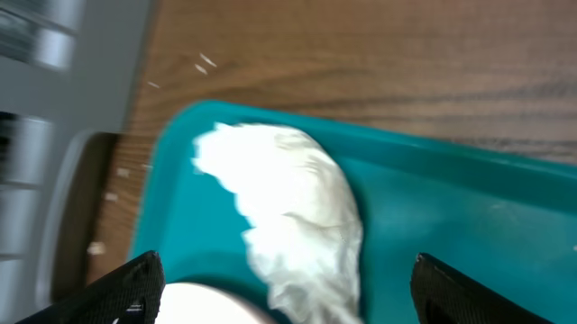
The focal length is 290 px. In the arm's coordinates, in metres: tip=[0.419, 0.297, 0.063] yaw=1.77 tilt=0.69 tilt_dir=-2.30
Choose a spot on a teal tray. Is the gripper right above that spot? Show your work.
Teal tray: pixel (470, 205)
Where the gripper would land: (328, 246)
Offset right in the image ≈ 0.059 m
Offset up in the image ≈ 0.019 m
Image right, in the arm's axes = (cos(yaw), sin(yaw)) = (cos(1.77), sin(1.77)) = (-0.198, 0.980)
Image up, in the arm's axes = (-sin(yaw), cos(yaw)) = (-0.980, -0.198)
Move = offset right × image right + offset up × image up = 0.059 × (-0.198, 0.980) + 0.019 × (-0.980, -0.198) = (-0.030, 0.054) m
New position = tip + move = (0.419, 0.297) + (-0.030, 0.054) = (0.389, 0.351) m
Distance to move = √((-0.030)² + 0.054²) = 0.062 m
Lined up (within 0.02 m)? 0.062 ≥ 0.02, so no
